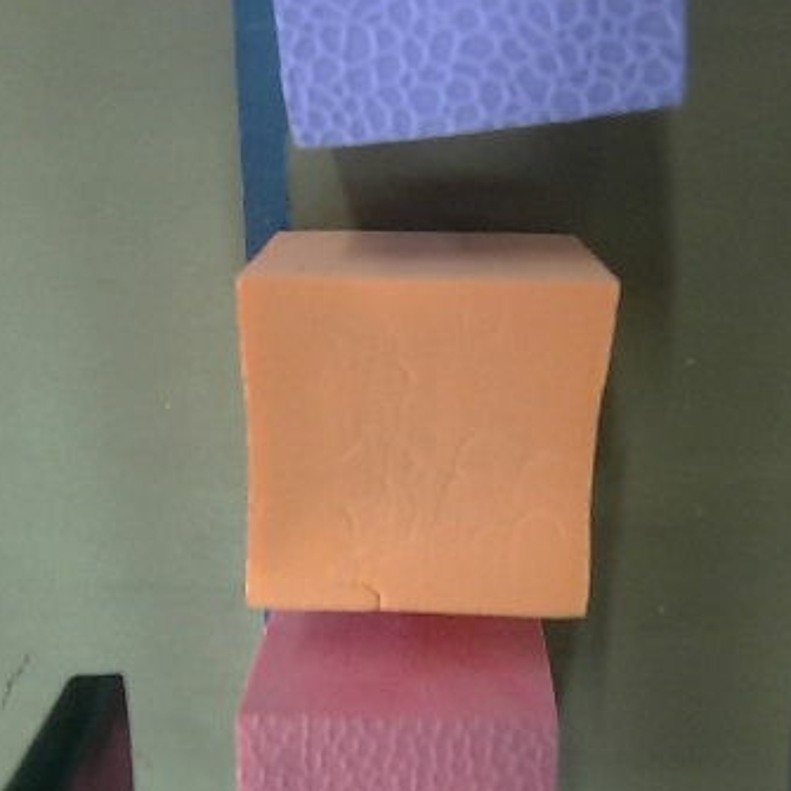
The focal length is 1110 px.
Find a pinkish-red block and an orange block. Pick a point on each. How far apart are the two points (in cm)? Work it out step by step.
Pinkish-red block: at (395, 735), depth ≈ 20.2 cm
Orange block: at (426, 369), depth ≈ 18.0 cm
Offset across the image ≈ 6.6 cm
Depth offset = 20.2 - 18.0 = 2.2 cm
Total distance = √(offset across the image² + depth offset²) = √(6.6² + 2.2²) = 7.0 cm
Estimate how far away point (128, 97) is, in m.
0.23
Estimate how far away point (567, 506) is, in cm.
18.6
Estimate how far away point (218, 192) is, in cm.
23.2
